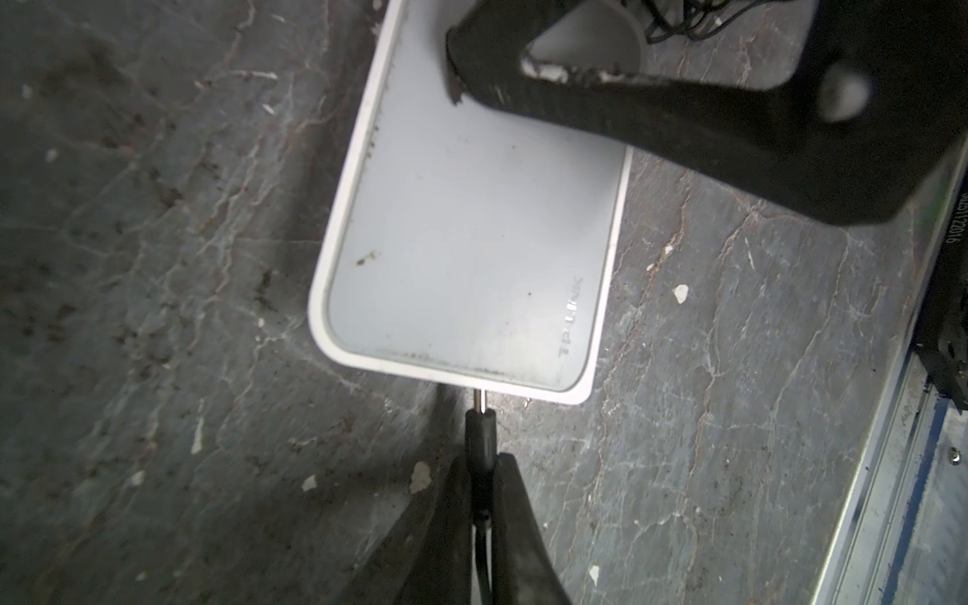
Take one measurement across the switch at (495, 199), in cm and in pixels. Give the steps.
Real size ≈ 7.5 cm
Opposite edges: (342, 170), (620, 223)
Apparent size = √((620 - 342)² + (223 - 170)²) = 283 px
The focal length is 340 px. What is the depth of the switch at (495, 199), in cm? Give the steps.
Distance from the camera = focal length · real size / apparent size = 340 · 7.5 / 283 = 9.0 cm
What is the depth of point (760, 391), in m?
0.150
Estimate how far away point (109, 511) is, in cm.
7.0
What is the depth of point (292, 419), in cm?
8.2
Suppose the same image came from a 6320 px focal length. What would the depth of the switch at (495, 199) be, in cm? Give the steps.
Distance from the camera = focal length · real size / apparent size = 6320 · 7.5 / 283 = 167.5 cm
